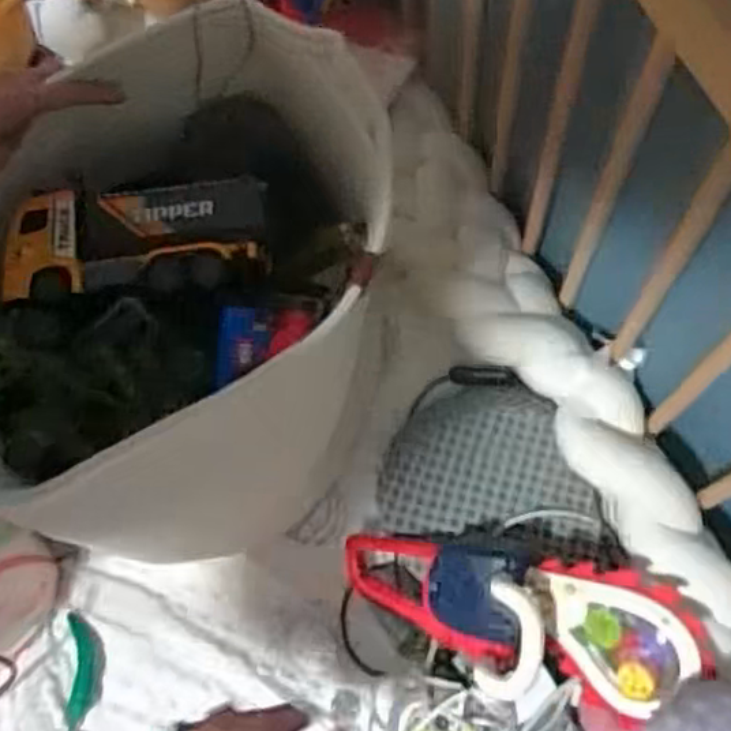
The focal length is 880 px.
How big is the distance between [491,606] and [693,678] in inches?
5.68

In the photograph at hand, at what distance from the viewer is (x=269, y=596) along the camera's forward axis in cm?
80.7

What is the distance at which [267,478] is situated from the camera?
0.695 metres

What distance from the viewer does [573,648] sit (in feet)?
2.250

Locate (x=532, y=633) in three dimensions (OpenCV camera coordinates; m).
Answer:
(0.121, 0.190, 0.667)

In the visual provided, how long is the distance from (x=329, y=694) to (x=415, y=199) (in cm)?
45.3

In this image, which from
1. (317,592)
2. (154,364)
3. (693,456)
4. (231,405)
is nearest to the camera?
(231,405)

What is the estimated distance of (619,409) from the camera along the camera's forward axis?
74.1 centimetres

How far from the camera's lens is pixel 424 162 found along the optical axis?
0.866m

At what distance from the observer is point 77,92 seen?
2.071ft

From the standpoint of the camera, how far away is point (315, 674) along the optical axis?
2.581ft

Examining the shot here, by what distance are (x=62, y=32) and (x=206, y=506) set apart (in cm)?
53.3

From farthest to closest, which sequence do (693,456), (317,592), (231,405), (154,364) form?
(317,592) → (693,456) → (154,364) → (231,405)

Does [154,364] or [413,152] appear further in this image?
[413,152]

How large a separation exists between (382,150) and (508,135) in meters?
0.212

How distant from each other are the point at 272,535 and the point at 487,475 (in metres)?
0.194

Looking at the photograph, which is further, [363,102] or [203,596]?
[203,596]

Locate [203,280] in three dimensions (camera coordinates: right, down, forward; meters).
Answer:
(-0.118, -0.063, 0.645)

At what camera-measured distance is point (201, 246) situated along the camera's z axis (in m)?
0.644

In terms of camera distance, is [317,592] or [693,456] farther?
[317,592]

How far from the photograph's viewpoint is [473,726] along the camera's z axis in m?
0.739

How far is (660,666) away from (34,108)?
59.9 centimetres

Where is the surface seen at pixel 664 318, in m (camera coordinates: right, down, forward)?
(0.233, -0.038, 0.686)
